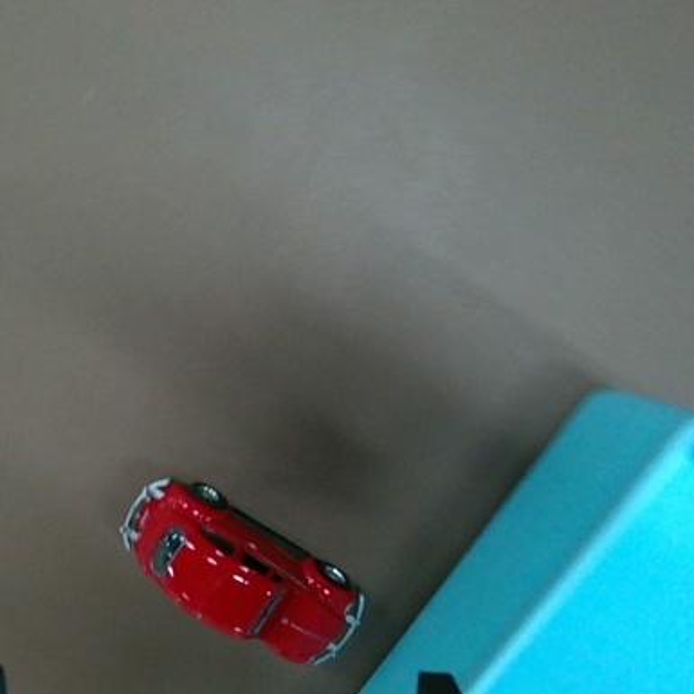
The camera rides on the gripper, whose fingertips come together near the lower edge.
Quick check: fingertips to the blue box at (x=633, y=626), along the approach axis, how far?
About 0.146 m
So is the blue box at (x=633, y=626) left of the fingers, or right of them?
Right
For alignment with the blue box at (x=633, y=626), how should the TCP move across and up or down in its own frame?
0.181 m to the right and 0.045 m down
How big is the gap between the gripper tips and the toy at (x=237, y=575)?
About 0.127 m
